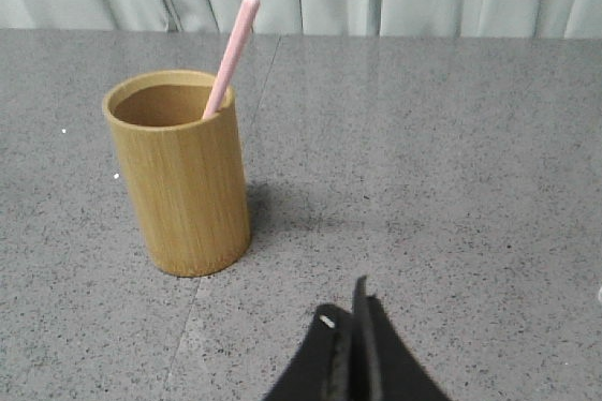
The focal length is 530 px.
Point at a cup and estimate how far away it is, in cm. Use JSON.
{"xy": [179, 159], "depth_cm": 32.9}
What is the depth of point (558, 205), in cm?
46.2
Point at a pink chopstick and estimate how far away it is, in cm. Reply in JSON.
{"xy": [251, 3], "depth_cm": 27.5}
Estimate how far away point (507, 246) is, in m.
0.42
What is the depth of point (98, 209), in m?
0.46
